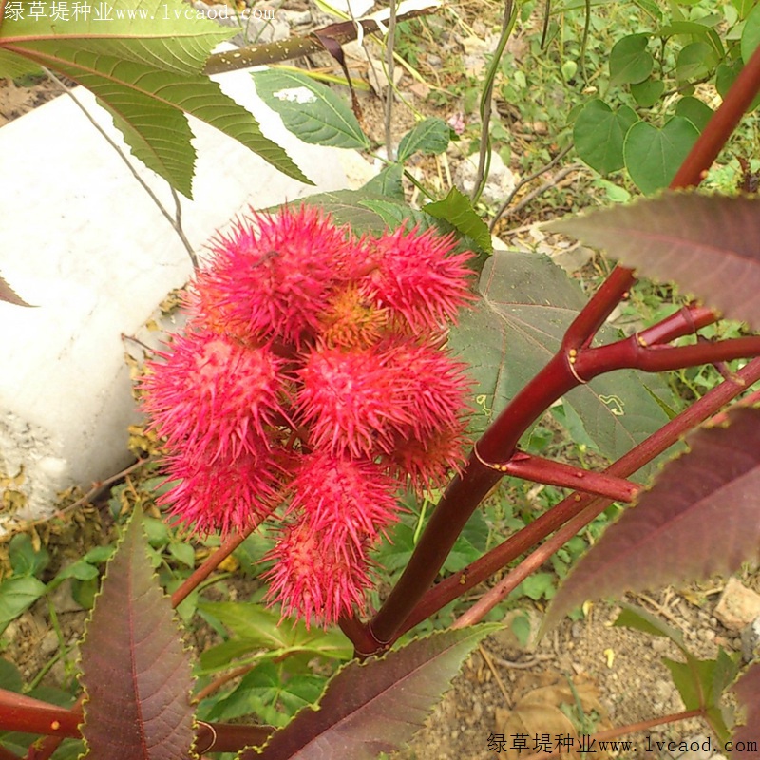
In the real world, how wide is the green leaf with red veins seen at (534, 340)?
0.057 metres

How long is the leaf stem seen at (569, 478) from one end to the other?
0.026 metres

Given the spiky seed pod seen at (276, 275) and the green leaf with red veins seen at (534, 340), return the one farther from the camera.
the green leaf with red veins

